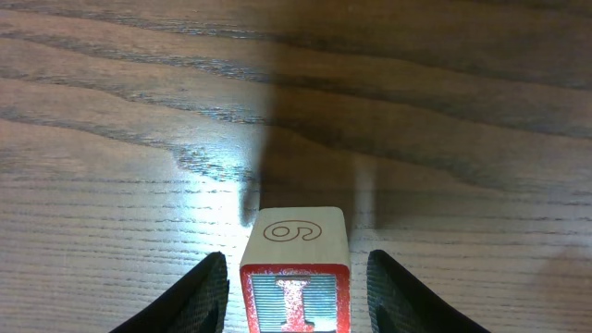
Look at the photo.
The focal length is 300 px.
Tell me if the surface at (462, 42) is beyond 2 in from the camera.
Yes
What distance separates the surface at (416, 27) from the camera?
3.2 in
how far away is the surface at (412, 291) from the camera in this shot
2.7 in
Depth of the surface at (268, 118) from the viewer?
3.7 in
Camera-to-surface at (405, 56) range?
3.4 in
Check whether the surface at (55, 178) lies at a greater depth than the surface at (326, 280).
Yes
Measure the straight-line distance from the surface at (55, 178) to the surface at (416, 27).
5.1 in
